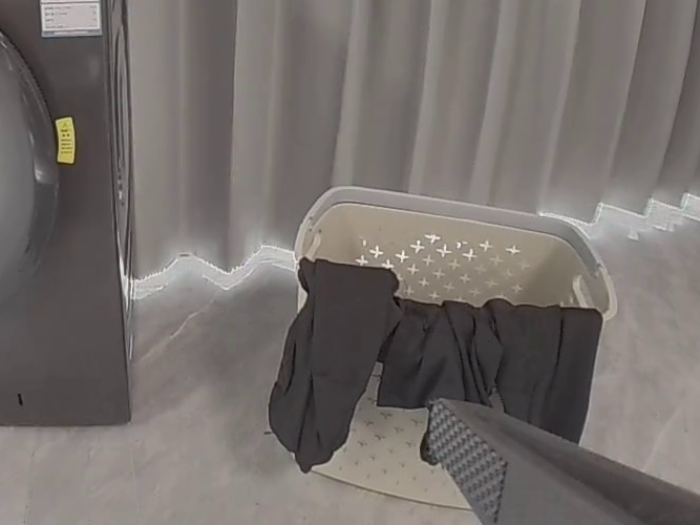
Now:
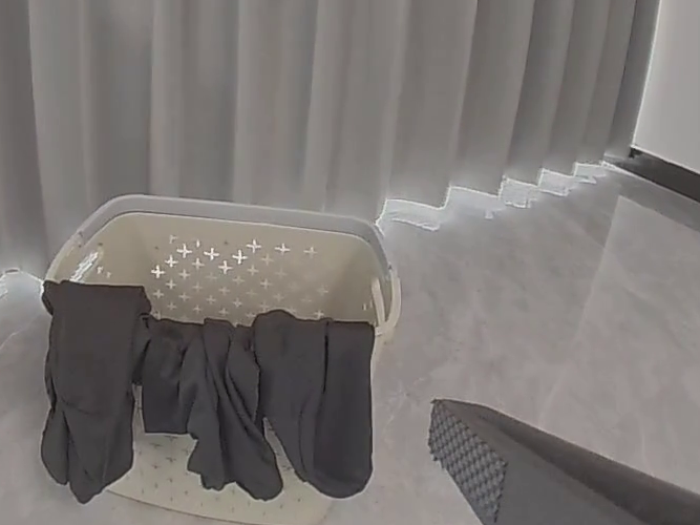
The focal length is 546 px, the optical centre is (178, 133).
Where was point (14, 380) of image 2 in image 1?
[198, 359]
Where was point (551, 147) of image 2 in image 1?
[698, 172]
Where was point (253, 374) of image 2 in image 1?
[496, 351]
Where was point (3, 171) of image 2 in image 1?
[190, 159]
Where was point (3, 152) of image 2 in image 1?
[193, 141]
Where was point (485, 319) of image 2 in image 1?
[638, 334]
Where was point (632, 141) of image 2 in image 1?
out of view
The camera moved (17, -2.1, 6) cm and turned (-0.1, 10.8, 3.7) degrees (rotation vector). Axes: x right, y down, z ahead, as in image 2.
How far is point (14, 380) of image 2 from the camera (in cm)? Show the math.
Same point in image 1: (198, 359)
Lens distortion: too large to triangulate
Depth by eye ~ 88.6 cm
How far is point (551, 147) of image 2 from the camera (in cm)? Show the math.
Same point in image 1: (698, 172)
Lens distortion: too large to triangulate
Depth by eye ~ 153.8 cm
